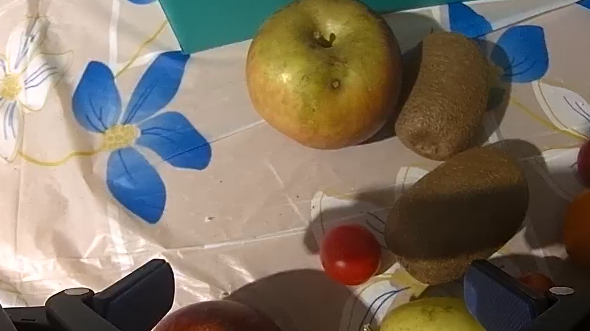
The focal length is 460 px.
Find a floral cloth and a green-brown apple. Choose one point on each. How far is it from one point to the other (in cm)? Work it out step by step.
Floral cloth: pixel (44, 135), depth: about 23.6 cm
Green-brown apple: pixel (324, 61), depth: about 18.0 cm
Difference in the image plane: about 16.7 cm
Depth difference = 23.6 - 18.0 = 5.6 cm
Distance = sqrt(difference in the image plane^2 + depth difference^2) = sqrt(16.7^2 + 5.6^2) = 17.6 cm
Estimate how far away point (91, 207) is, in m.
0.22
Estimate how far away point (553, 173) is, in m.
0.21
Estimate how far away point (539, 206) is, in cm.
20.9
